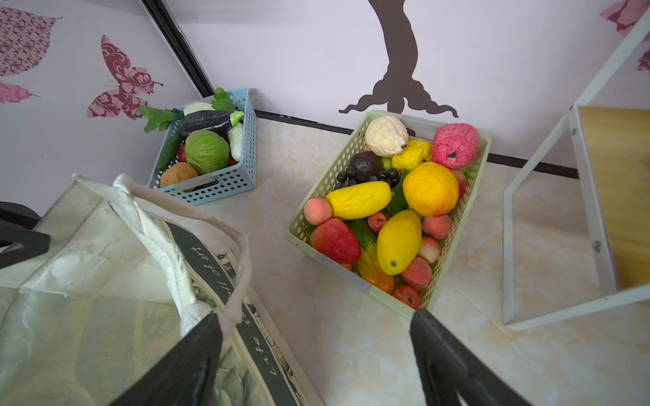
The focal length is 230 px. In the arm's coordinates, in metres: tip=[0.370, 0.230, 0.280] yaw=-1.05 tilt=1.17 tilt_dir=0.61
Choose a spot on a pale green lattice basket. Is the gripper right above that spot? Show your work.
Pale green lattice basket: pixel (299, 230)
Spot straight below the gripper: (357, 369)
Gap right in the image ≈ -0.065 m
Gap up in the image ≈ 0.163 m
Image right, in the arm's axes = (cos(yaw), sin(yaw)) = (cos(-1.05), sin(-1.05)) = (0.498, -0.867)
Image up, in the arm's axes = (-sin(yaw), cos(yaw)) = (0.867, 0.498)
Move = gap right · image right + gap up · image up = -0.065 · (0.498, -0.867) + 0.163 · (0.867, 0.498) = (0.109, 0.138) m
New position = tip + move = (0.370, 0.230) + (0.109, 0.138) = (0.479, 0.368) m
Distance to move = √(0.109² + 0.138²) = 0.176 m
Lined up (within 0.02 m)? 0.176 ≥ 0.02, so no
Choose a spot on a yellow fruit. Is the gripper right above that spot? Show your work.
Yellow fruit: pixel (430, 186)
Spot straight below the gripper: (357, 369)
Gap right in the image ≈ 0.129 m
Gap up in the image ≈ 0.183 m
Image right, in the arm's axes = (cos(yaw), sin(yaw)) = (cos(-1.05), sin(-1.05)) = (0.498, -0.867)
Image up, in the arm's axes = (-sin(yaw), cos(yaw)) = (0.867, 0.498)
Move = gap right · image right + gap up · image up = 0.129 · (0.498, -0.867) + 0.183 · (0.867, 0.498) = (0.223, -0.021) m
New position = tip + move = (0.370, 0.230) + (0.223, -0.021) = (0.593, 0.209) m
Distance to move = √(0.223² + (-0.021)²) = 0.224 m
Lined up (within 0.02 m)? 0.224 ≥ 0.02, so no
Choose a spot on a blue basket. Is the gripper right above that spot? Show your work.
Blue basket: pixel (231, 181)
Spot straight below the gripper: (357, 369)
Gap right in the image ≈ -0.221 m
Gap up in the image ≈ 0.303 m
Image right, in the arm's axes = (cos(yaw), sin(yaw)) = (cos(-1.05), sin(-1.05)) = (0.498, -0.867)
Image up, in the arm's axes = (-sin(yaw), cos(yaw)) = (0.867, 0.498)
Move = gap right · image right + gap up · image up = -0.221 · (0.498, -0.867) + 0.303 · (0.867, 0.498) = (0.153, 0.343) m
New position = tip + move = (0.370, 0.230) + (0.153, 0.343) = (0.523, 0.573) m
Distance to move = √(0.153² + 0.343²) = 0.376 m
Lined up (within 0.02 m)? 0.376 ≥ 0.02, so no
